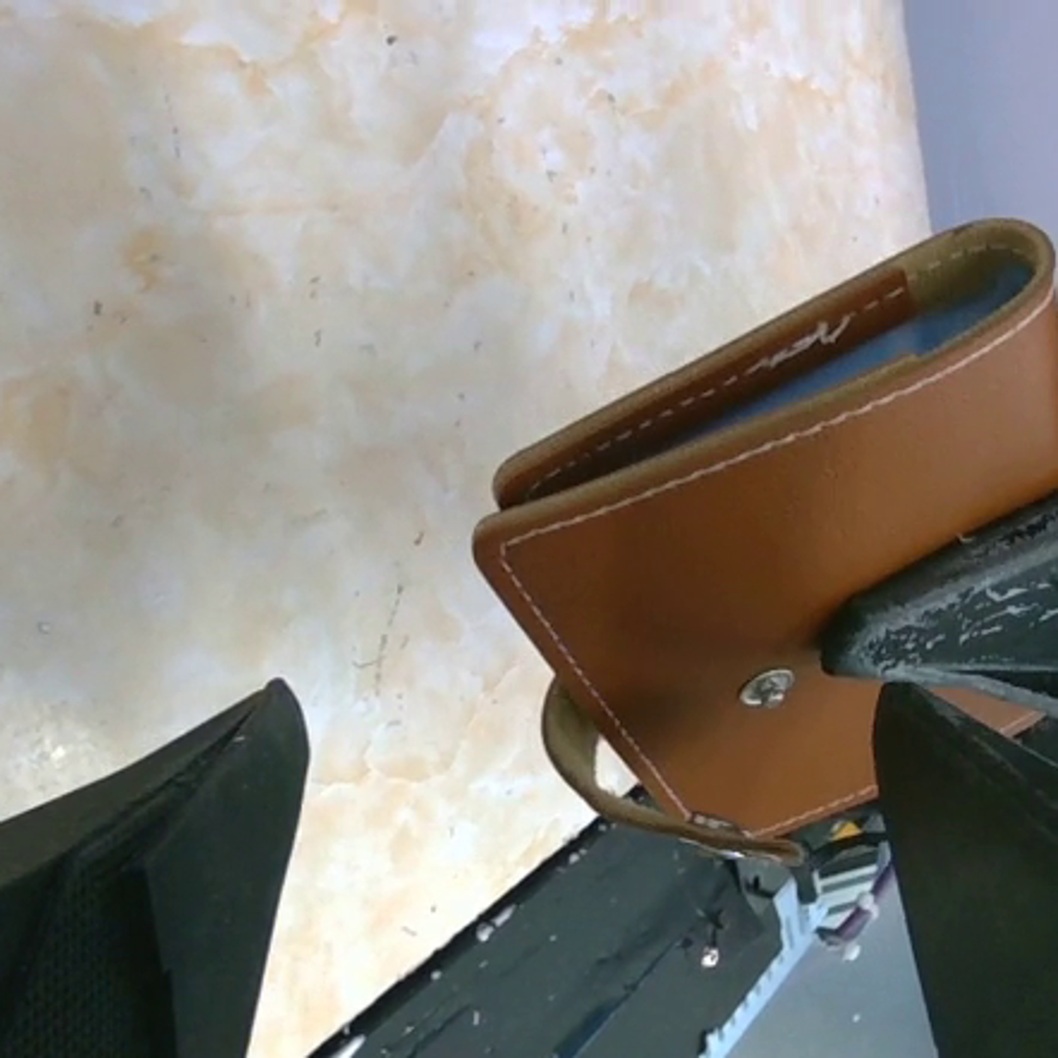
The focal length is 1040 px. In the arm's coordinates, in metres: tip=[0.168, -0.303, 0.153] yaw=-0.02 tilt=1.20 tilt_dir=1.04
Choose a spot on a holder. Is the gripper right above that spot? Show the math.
Holder: pixel (755, 539)
Where the gripper would land: (586, 709)
Offset right in the image ≈ 0.000 m
Offset up in the image ≈ 0.022 m
Image right, in the arm's axes = (cos(yaw), sin(yaw)) = (cos(-0.02), sin(-0.02)) = (1.000, -0.020)
Image up, in the arm's axes = (-sin(yaw), cos(yaw)) = (0.020, 1.000)
Move = offset right * image right + offset up * image up = 0.000 * (1.000, -0.020) + 0.022 * (0.020, 1.000) = (0.000, 0.022) m
New position = tip + move = (0.168, -0.303) + (0.000, 0.022) = (0.168, -0.281) m
Distance to move = sqrt(0.000^2 + 0.022^2) = 0.022 m
Lined up (within 0.02 m)? 0.022 >= 0.02, so no
